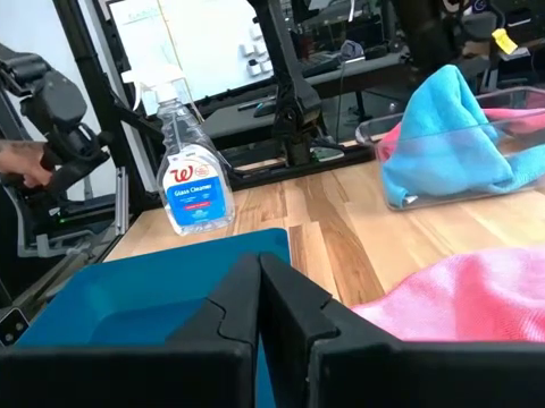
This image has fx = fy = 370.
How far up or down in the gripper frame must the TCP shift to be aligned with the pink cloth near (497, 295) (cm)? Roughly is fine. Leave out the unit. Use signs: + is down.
+11
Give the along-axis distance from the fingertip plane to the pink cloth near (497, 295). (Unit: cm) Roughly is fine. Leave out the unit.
15
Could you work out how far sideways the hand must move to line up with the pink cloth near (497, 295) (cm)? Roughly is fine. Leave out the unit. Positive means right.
+20
